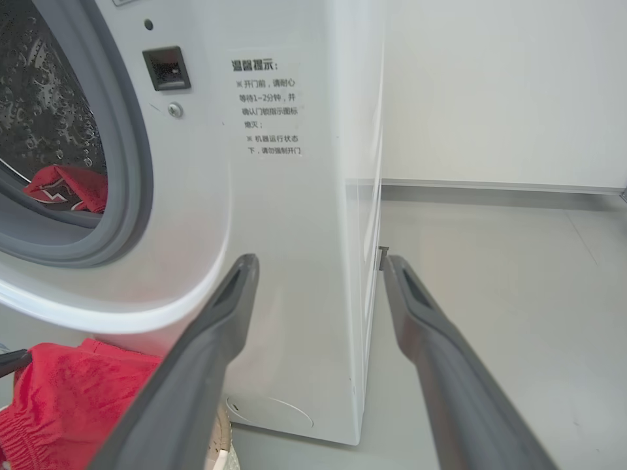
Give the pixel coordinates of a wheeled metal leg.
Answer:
Not found.
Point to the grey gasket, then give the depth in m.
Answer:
(132, 164), 0.19 m
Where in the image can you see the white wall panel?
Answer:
(543, 85)
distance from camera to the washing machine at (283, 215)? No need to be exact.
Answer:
Around 0.18 m.
